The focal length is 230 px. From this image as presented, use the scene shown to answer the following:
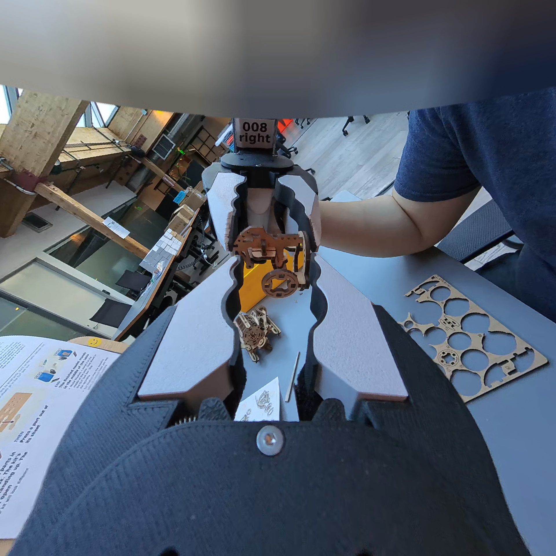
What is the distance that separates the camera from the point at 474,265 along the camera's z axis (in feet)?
3.524

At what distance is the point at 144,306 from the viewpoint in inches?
87.96

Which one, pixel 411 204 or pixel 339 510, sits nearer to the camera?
pixel 339 510

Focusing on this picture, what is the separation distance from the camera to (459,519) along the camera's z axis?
40 millimetres

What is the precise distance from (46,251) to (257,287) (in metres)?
5.967

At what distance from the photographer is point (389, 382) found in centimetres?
6.5

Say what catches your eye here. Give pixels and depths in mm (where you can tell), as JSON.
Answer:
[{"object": "punched-out plywood sheet", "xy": [469, 340], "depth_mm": 290}, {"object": "booklet", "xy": [36, 391], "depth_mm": 405}, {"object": "wheel", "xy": [281, 284]}, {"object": "small wooden model", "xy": [270, 252], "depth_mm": 144}, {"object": "grey table", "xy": [391, 285], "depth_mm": 415}, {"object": "thin stick", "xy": [293, 376], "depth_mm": 448}]

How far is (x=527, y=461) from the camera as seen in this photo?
207mm

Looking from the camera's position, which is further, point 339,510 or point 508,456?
point 508,456

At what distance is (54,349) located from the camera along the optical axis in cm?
46.8

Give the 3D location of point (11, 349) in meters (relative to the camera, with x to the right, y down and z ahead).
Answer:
(-0.506, 0.135, 0.442)

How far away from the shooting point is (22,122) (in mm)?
3344

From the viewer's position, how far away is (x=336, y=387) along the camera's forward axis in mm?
66

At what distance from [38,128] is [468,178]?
528.2 centimetres

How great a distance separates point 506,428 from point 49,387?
66.3 cm

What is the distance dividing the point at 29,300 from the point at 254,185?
18.066 ft

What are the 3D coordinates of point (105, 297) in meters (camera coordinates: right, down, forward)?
(-3.646, 0.406, 4.923)

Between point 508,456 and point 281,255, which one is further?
point 508,456
